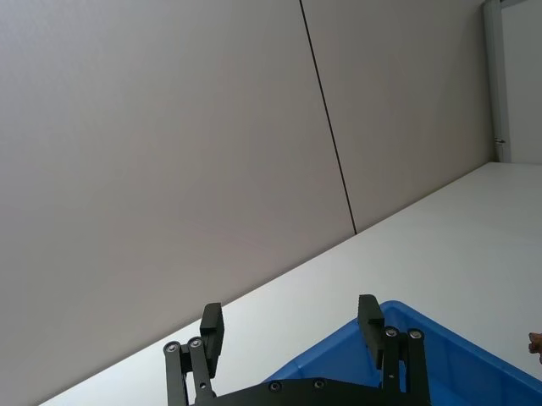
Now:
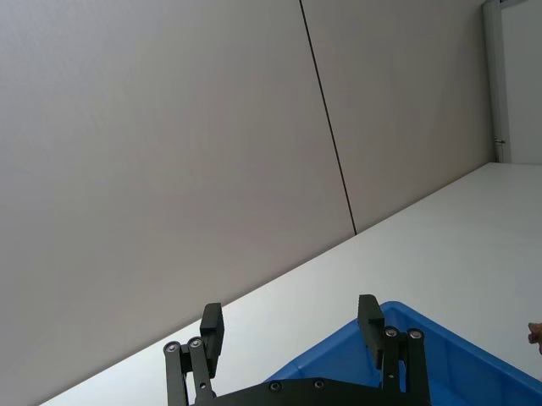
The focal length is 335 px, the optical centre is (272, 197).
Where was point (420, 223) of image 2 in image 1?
[420, 223]
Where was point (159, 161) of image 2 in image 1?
[159, 161]
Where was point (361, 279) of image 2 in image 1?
[360, 278]
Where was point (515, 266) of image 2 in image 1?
[515, 265]
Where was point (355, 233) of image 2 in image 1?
[355, 232]
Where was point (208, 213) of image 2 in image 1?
[208, 213]
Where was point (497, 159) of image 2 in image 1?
[497, 159]
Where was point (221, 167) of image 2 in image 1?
[221, 167]
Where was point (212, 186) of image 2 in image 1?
[211, 186]
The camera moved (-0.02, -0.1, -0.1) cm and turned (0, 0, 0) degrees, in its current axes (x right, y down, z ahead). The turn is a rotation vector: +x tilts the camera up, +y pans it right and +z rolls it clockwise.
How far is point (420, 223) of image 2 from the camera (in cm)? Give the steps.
Match in image 1: (420, 223)
Lens distortion: small
Corrected for the turn = (420, 223) rotated by (0, 0, 0) degrees = (420, 223)
Parallax in x = 420 − 420 = 0 px, too small to triangulate
Estimated depth ≈ 62.2 cm
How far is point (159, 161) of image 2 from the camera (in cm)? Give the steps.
Match in image 1: (159, 161)
Lens distortion: small
Corrected for the turn = (159, 161) rotated by (0, 0, 0) degrees = (159, 161)
Parallax in x = 159 − 159 = 0 px, too small to triangulate
Estimated depth ≈ 47.7 cm
